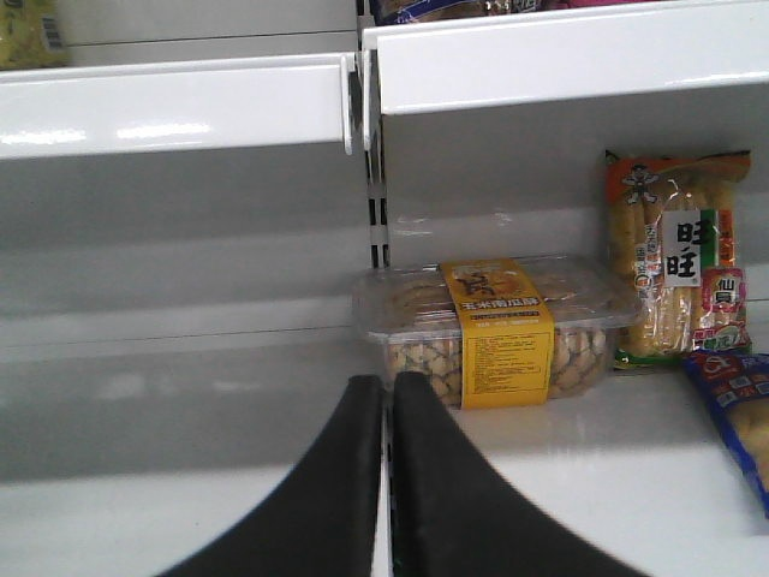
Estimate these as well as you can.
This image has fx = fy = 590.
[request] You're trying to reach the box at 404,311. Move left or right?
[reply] Looks like right.
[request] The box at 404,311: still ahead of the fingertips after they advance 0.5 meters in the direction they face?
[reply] No
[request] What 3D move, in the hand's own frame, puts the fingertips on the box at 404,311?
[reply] Shift 0.021 meters right, 0.144 meters down and 0.354 meters forward.
